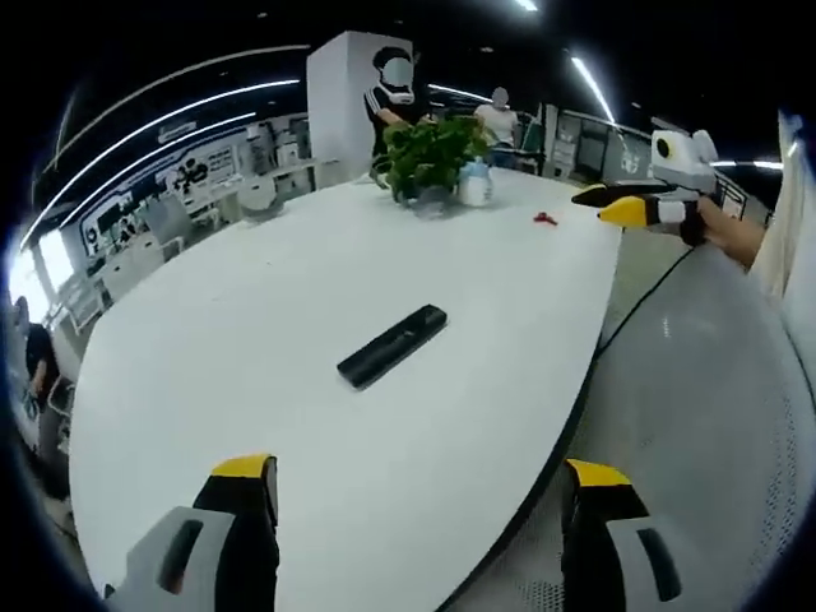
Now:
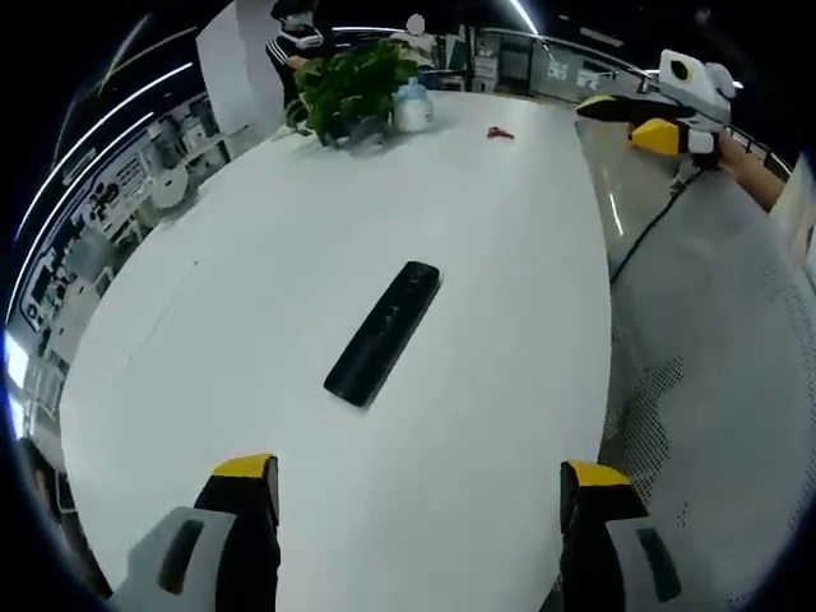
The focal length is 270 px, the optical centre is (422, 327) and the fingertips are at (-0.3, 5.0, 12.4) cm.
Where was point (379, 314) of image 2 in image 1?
[393, 333]
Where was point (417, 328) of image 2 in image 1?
[419, 350]
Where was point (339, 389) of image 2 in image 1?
[347, 371]
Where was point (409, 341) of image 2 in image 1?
[410, 357]
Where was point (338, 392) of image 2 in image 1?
[345, 373]
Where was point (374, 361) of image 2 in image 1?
[379, 361]
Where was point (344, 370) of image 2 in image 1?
[356, 362]
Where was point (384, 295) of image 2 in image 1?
[402, 321]
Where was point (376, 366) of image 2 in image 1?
[379, 364]
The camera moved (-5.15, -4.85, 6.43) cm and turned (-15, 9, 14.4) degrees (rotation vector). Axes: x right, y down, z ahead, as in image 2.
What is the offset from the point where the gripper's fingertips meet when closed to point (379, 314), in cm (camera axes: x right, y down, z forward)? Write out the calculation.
Match in image 1: (393, 333)
Lens distortion: small
Without the rotation = (393, 333) rotated by (15, -9, -14.4) degrees = (341, 274)
Parallax in y = 274 − 314 = -40 px
Pixels from centre = 274 − 327 = -53 px
Depth = (focal length × move down − pixels from centre × move ahead) / parallax = (270 × (-4.85) − (-53) × 6.43) / (-40) = (-1309.5 − (-340.79)) / (-40) = -968.71 / (-40) = 24.2 cm
Right of the camera = (x − centre x) × depth / focal length = (379 − 422) × 24.2 / 270 = -3.9 cm
Down from the camera = (y − centre y) × depth / focal length = (314 − 327) × 24.2 / 270 = -1.2 cm
From the fingertips = (right, down, depth) − fingertips = (-3.9, -1.2, 24.2) − (-0.3, 5.0, 12.4) = (-3.6, -6.2, 11.8) cm
If I closed now, would that point be between the fingertips? no
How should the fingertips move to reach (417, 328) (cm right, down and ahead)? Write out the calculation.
Match in image 1: (419, 350)
Lens distortion: small
Without the rotation = (419, 350) rotated by (15, -9, -14.4) degrees = (373, 285)
Parallax in x = 373 − 417 = -44 px
Pixels from centre = 373 − 422 = -49 px
Depth = (focal length × move right − pixels from centre × move ahead) / parallax = (270 × (-5.15) − (-49) × 6.43) / (-44) = (-1390.5 − (-315.07)) / (-44) = -1075.43 / (-44) = 24.4 cm
Right of the camera = (x − centre x) × depth / focal length = (417 − 422) × 24.4 / 270 = -0.5 cm
Down from the camera = (y − centre y) × depth / focal length = (328 − 327) × 24.4 / 270 = 0.1 cm
From the fingertips = (right, down, depth) − fingertips = (-0.5, 0.1, 24.4) − (-0.3, 5.0, 12.4) = (-0.2, -4.9, 12.0) cm
If I closed now, would that point be between the fingertips? no
